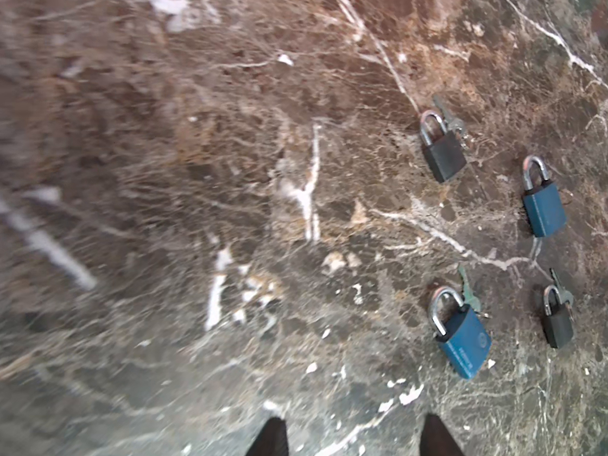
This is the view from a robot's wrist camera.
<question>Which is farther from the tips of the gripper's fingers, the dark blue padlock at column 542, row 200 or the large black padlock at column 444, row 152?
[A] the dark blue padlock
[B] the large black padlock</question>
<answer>A</answer>
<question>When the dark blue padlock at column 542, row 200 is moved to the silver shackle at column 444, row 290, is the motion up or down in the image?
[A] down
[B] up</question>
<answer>A</answer>
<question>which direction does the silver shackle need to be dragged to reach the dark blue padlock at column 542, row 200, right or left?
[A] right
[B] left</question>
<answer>A</answer>
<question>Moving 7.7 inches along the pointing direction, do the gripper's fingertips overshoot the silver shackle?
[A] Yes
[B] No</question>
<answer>A</answer>
